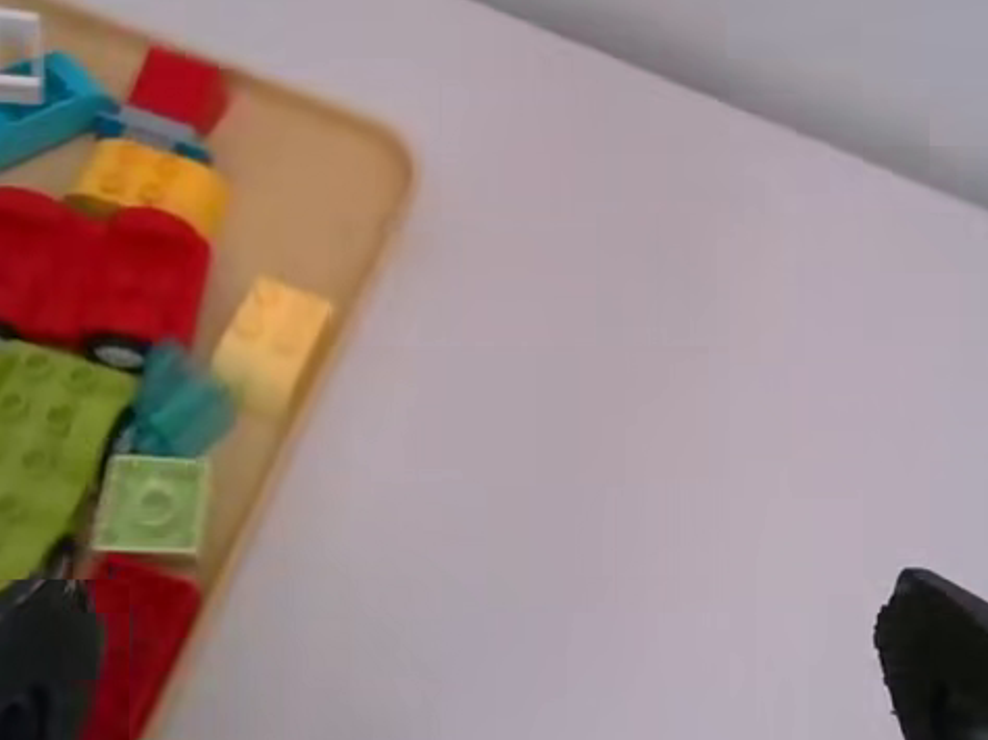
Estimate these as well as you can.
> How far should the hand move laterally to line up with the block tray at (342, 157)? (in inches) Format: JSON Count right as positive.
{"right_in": -2.6}
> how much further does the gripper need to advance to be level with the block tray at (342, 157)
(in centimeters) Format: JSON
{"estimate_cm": 31.3}
